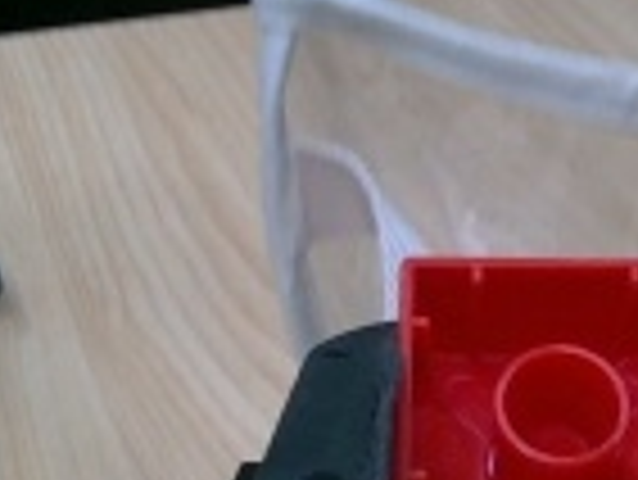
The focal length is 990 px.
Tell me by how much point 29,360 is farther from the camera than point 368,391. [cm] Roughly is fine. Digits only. 27
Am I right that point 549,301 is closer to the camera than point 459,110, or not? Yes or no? yes
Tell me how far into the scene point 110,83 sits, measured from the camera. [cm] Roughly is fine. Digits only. 50
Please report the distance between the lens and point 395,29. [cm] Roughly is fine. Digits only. 20
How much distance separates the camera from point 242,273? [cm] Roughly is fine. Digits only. 40
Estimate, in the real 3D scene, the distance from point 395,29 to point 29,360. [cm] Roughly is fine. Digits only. 22
